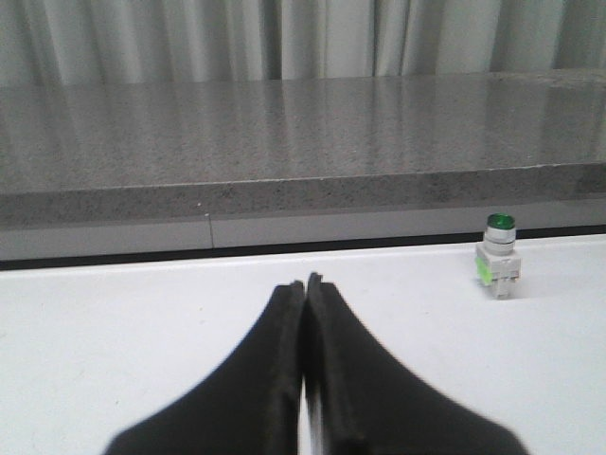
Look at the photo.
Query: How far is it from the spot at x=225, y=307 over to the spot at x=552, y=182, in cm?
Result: ~38.4 centimetres
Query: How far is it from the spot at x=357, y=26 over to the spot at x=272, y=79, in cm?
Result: ~22.7 centimetres
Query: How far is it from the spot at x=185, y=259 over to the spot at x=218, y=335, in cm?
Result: ~16.0 centimetres
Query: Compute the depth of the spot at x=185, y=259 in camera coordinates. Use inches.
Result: The camera is 21.9 inches from the spot at x=185, y=259.
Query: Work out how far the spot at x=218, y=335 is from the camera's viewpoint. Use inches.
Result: Depth: 16.5 inches.
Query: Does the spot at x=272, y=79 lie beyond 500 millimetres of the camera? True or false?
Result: True
